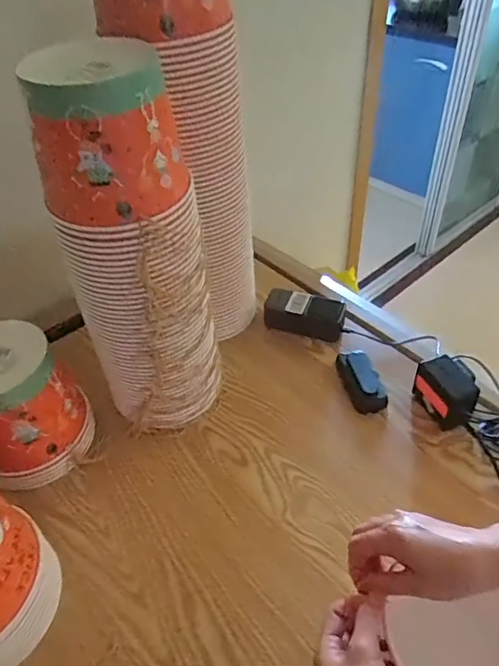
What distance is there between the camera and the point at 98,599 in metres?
0.580

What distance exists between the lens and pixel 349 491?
0.657 m

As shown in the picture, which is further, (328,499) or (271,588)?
(328,499)

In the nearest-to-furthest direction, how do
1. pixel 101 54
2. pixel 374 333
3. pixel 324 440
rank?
1. pixel 101 54
2. pixel 324 440
3. pixel 374 333

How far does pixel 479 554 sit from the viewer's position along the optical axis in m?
0.404

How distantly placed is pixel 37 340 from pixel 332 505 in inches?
16.53

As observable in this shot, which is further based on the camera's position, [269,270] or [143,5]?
[269,270]

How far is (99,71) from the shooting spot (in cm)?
47.6

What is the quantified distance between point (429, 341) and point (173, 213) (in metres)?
0.486

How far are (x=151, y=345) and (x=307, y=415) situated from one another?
0.262 m

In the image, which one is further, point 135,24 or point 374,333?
point 374,333

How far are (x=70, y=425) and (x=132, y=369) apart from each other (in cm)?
11.0

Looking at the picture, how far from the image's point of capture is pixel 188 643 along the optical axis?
547 millimetres

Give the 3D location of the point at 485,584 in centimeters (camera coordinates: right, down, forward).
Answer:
(18.2, 19.4, 40.2)

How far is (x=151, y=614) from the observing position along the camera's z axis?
56.8 centimetres

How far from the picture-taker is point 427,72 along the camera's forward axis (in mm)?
2168

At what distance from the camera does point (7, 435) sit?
627mm

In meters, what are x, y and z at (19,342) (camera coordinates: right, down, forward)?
(-0.285, 0.011, 0.638)

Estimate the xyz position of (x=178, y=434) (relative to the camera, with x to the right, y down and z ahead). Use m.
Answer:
(-0.100, 0.144, 0.731)

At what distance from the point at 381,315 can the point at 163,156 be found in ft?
1.720

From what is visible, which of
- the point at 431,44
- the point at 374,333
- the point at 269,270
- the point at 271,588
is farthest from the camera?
the point at 431,44

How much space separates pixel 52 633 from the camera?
0.557 metres

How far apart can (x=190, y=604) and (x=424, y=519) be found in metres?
0.285
